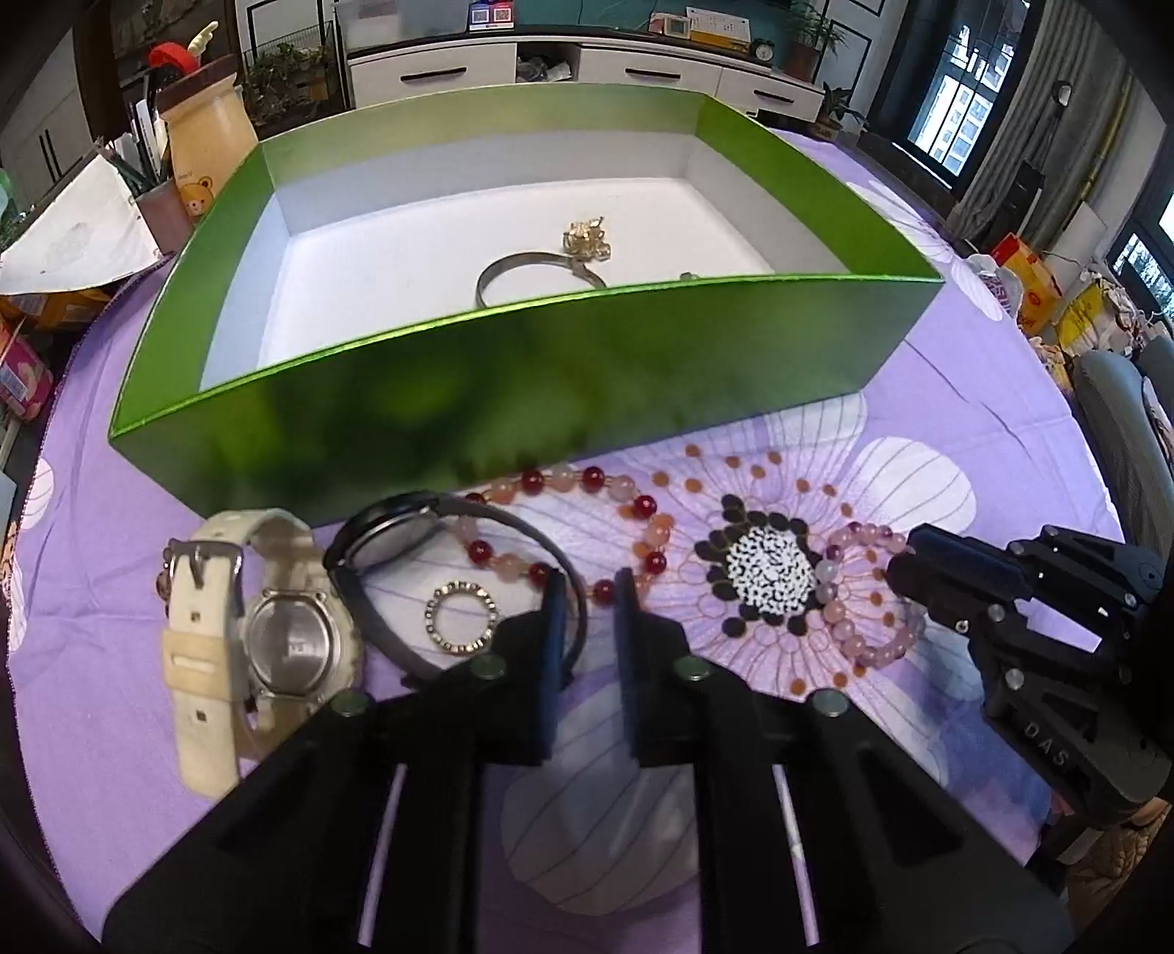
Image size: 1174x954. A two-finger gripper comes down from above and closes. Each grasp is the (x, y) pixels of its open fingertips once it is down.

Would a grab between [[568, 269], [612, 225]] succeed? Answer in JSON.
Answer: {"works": true}

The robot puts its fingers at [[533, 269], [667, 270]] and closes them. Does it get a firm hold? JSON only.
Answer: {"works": false, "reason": "misses"}

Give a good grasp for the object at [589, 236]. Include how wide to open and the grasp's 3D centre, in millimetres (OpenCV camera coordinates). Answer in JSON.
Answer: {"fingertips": [[546, 230], [621, 255]], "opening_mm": 43, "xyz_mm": [-2, -114, 210]}

